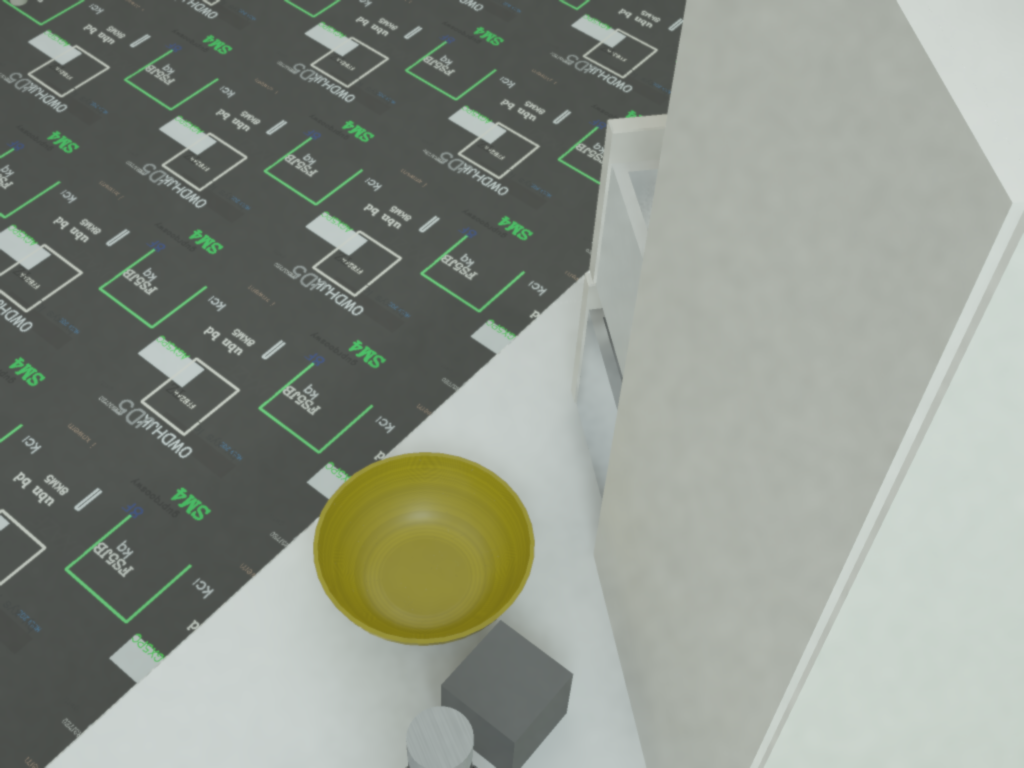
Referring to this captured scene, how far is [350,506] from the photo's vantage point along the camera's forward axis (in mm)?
899

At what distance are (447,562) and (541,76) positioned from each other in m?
1.411

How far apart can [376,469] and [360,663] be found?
0.129 metres

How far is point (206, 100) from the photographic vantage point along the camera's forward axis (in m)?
2.104

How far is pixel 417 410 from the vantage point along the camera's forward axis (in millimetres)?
1747

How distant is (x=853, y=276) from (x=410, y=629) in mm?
519

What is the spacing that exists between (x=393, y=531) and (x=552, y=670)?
17.1cm

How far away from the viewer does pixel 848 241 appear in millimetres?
423

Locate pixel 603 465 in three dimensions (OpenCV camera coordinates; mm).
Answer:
(63, 56, 919)

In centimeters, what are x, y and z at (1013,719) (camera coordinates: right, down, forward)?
(22.7, 15.2, 60.4)

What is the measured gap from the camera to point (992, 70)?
354mm

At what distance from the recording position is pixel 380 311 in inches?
72.80

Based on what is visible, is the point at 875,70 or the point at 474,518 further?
the point at 474,518

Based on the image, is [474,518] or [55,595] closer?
[474,518]

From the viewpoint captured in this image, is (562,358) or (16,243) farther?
(16,243)

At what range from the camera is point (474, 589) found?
2.937 feet

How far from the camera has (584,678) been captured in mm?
864
